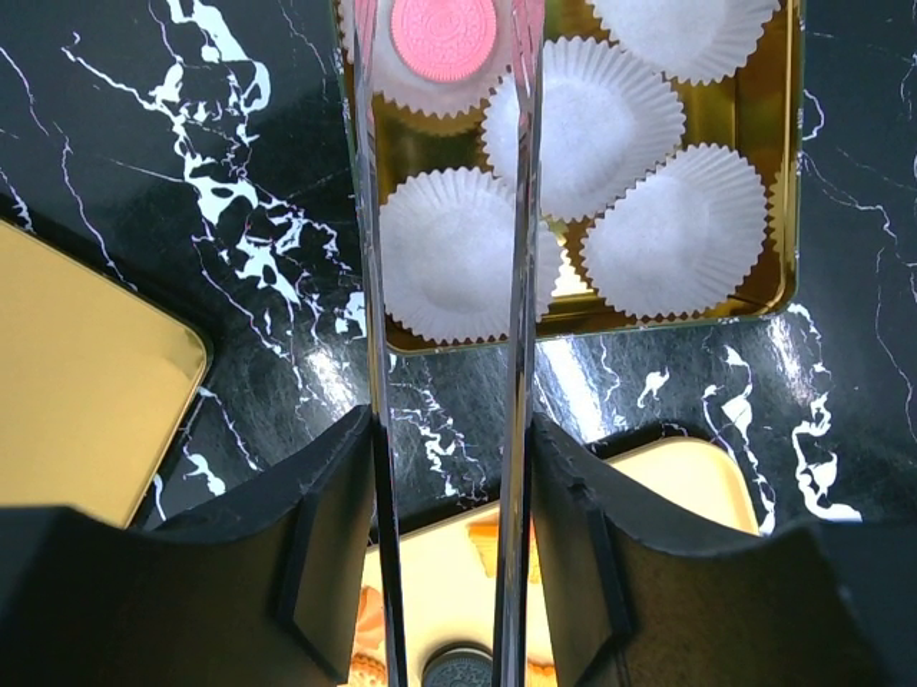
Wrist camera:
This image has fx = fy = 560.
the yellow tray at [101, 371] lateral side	left
